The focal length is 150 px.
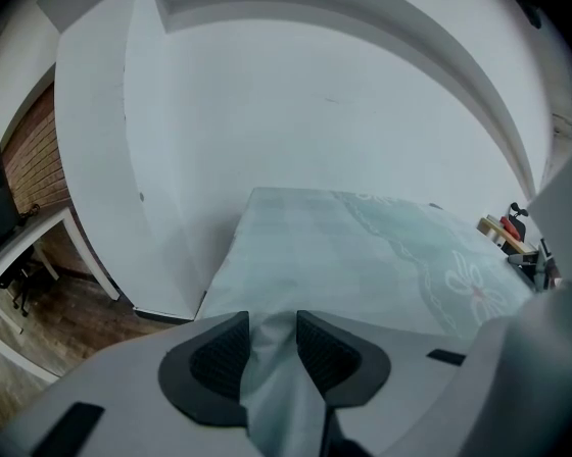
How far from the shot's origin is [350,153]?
560 mm

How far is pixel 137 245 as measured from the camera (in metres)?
0.438

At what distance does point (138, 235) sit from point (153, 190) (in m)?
0.176

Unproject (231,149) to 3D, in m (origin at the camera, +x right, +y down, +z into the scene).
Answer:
(-0.195, -0.291, 0.508)

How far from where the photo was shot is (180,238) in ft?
1.972

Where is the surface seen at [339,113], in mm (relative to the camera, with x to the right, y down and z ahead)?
(199, -420, 481)

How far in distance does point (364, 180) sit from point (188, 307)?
3.441 feet

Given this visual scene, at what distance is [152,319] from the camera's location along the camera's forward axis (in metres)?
0.627

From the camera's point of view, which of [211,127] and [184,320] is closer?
[211,127]

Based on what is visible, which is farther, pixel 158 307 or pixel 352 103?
pixel 158 307

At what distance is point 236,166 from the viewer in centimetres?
54.0

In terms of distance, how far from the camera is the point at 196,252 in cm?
69.3

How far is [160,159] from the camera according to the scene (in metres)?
0.433

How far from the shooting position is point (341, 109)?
0.473m

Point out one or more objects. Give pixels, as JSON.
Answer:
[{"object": "tablecloth", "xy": [360, 262]}]

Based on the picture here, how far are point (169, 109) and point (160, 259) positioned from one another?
1.857 feet

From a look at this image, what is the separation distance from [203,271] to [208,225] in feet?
0.981
